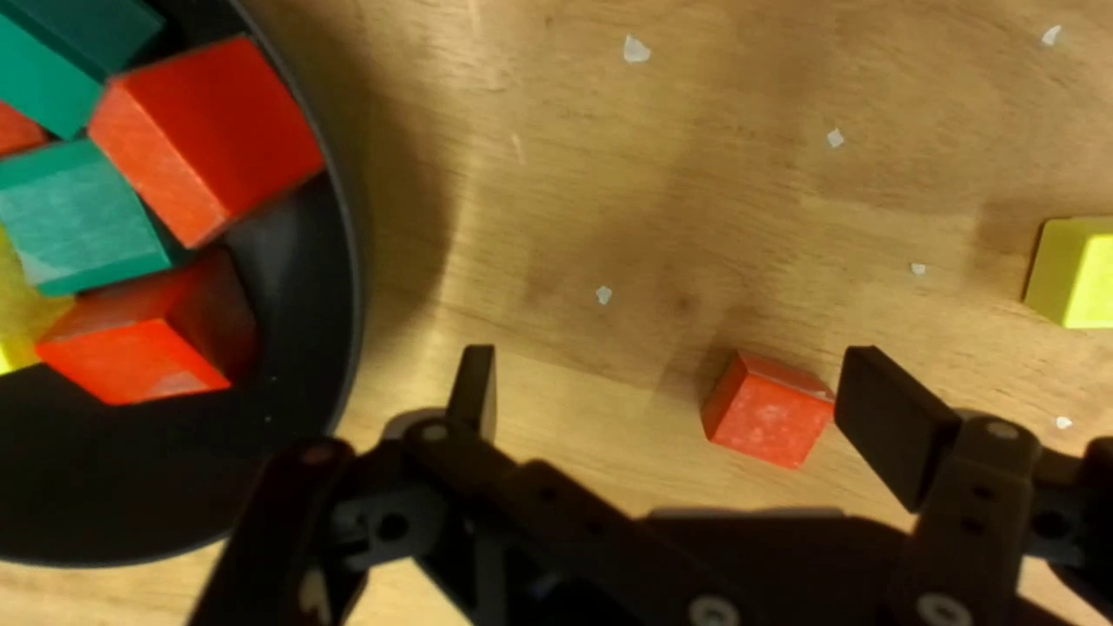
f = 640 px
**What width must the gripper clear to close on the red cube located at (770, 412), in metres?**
0.035

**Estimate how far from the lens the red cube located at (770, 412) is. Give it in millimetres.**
198

